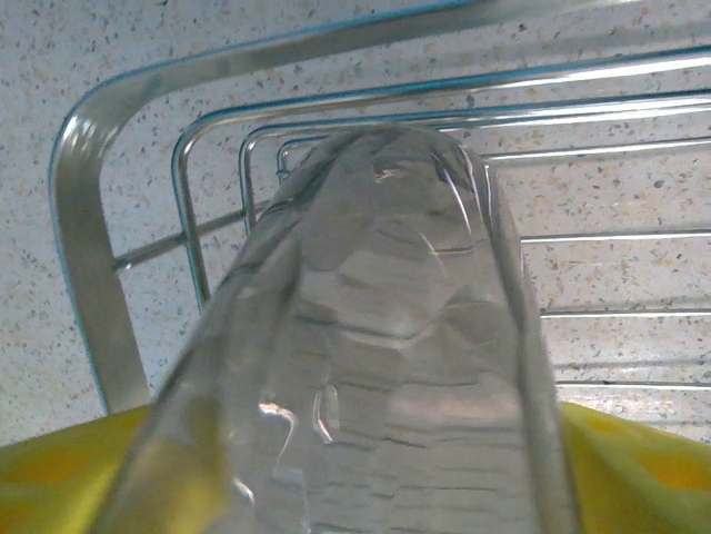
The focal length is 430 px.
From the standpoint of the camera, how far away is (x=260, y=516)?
0.078 metres

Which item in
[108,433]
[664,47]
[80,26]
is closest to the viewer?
[108,433]

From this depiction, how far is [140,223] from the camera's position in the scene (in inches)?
7.89

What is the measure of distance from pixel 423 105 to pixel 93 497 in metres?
0.156

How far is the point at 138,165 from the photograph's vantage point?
0.191 meters

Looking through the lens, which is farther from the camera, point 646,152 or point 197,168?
point 197,168

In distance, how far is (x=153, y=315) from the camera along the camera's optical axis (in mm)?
216

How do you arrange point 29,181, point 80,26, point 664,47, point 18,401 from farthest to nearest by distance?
1. point 18,401
2. point 29,181
3. point 80,26
4. point 664,47

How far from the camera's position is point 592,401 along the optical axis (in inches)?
7.81

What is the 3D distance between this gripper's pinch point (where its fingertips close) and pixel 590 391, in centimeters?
15.0

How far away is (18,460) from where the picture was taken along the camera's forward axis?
6.7cm

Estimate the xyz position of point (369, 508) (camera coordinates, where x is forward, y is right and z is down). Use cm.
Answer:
(7.9, 0.3, 4.5)

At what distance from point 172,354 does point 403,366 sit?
17.4cm

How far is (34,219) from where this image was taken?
207 mm

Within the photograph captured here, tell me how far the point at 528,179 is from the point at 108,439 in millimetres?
161

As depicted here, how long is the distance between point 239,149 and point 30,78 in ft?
0.318

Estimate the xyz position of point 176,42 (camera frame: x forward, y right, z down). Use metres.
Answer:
(0.172, -0.072, -0.090)

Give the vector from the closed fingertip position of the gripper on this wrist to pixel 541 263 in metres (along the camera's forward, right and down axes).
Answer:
(0.088, 0.077, -0.036)

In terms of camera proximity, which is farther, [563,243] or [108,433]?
[563,243]

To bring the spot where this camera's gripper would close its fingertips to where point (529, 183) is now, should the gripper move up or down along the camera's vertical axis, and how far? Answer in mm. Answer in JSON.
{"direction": "up", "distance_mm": 67}

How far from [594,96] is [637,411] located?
141 millimetres

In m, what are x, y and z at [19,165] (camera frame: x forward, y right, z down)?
(0.199, -0.156, -0.047)

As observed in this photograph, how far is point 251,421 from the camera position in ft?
0.263

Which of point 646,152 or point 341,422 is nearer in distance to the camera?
point 341,422

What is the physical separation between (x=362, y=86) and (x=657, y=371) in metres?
0.176

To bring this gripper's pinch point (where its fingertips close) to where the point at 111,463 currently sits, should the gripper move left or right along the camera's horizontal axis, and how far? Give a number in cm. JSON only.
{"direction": "left", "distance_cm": 3.9}

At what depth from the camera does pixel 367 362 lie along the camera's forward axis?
8.3cm
